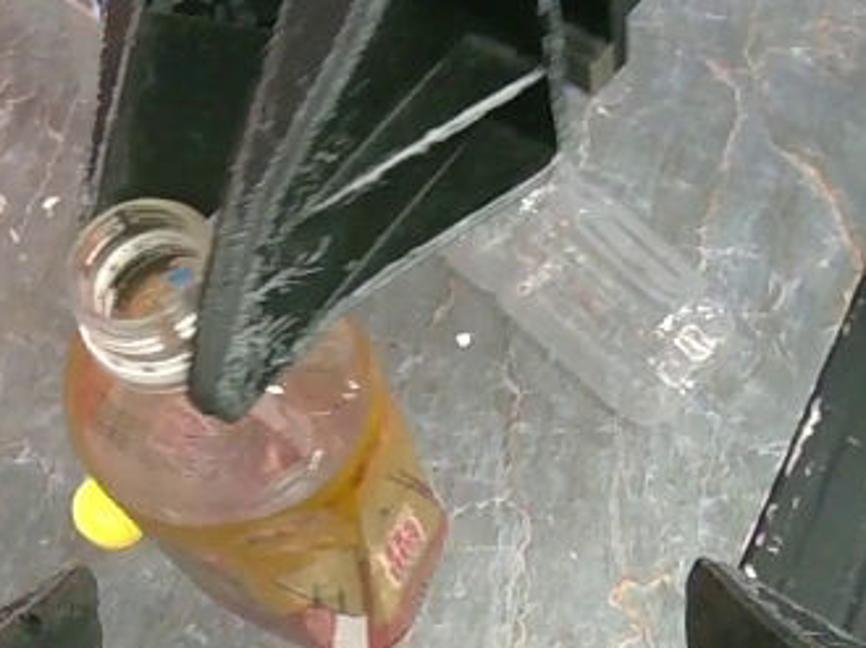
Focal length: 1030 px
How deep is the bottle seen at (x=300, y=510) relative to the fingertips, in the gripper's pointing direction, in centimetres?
Approximately 4.5 cm
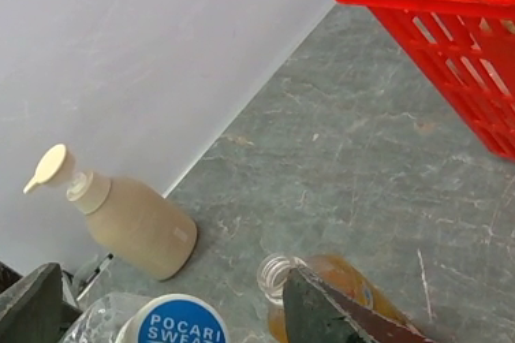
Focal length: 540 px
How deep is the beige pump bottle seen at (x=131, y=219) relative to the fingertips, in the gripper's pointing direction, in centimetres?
Approximately 28.9 cm
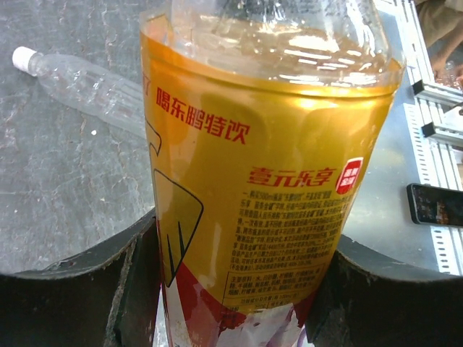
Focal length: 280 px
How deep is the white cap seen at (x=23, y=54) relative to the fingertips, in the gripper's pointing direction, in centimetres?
Approximately 27.2 cm
